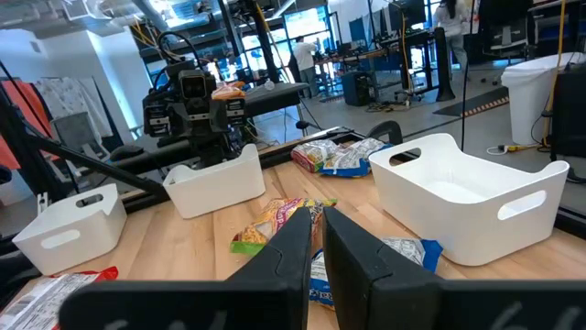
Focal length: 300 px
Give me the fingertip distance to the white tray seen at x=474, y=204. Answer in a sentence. The straight-line distance between the gripper tips and the white tray seen at x=474, y=204 is 0.241 m.
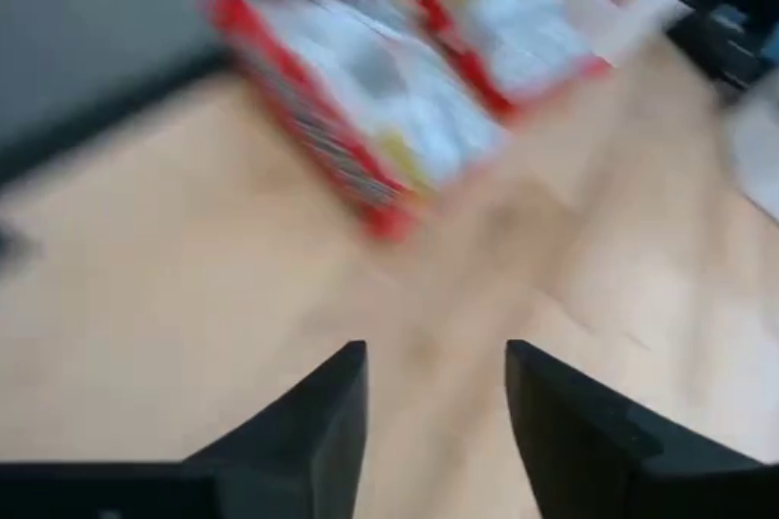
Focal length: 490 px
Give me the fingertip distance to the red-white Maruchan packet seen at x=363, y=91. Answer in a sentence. The straight-line distance between the gripper tips and the red-white Maruchan packet seen at x=363, y=91 is 0.156 m.
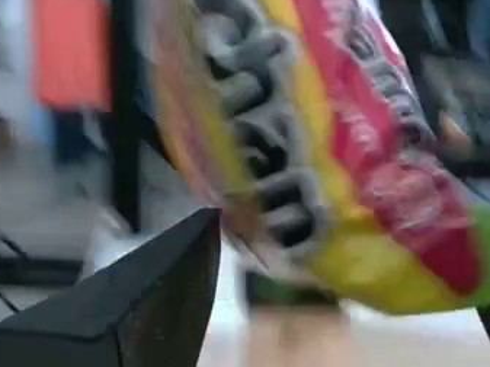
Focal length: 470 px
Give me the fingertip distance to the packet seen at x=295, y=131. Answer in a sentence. The straight-line distance between the gripper tips and the packet seen at x=295, y=131 is 0.034 m.
